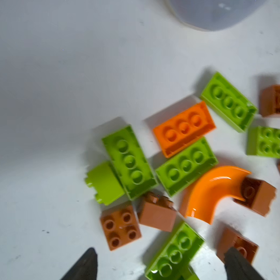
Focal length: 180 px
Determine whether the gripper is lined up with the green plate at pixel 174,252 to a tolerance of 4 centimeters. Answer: No.
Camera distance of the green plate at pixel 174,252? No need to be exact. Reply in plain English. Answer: From the viewpoint of this photo, the green plate at pixel 174,252 is 19 centimeters away.
